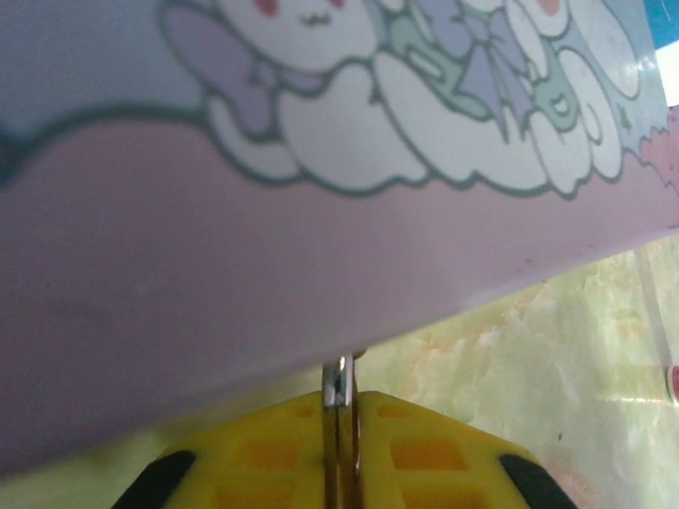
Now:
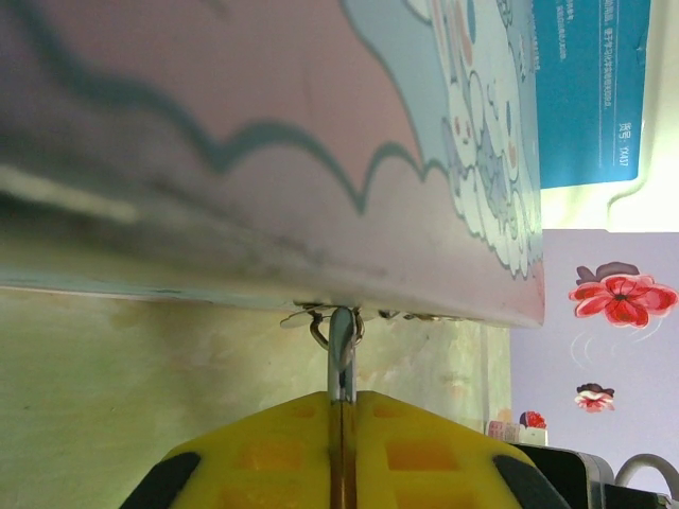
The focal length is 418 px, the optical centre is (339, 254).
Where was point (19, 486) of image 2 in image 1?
out of view
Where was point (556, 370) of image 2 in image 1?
out of view
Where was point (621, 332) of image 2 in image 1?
out of view
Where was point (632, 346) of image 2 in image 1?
out of view
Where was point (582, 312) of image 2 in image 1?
out of view
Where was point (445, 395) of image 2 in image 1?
[588, 345]
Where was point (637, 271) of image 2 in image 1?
out of view
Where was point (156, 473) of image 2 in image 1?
on the gripper
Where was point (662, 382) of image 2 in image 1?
out of view
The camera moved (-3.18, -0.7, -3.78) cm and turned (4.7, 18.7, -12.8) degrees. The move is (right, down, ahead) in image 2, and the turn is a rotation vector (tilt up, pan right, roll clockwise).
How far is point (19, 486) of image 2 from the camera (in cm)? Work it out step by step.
Same point in image 1: out of view, so can't triangulate
Depth ≈ 7.1 cm
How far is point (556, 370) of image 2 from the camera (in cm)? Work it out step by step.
Same point in image 1: out of view, so can't triangulate
Depth ≈ 57.3 cm
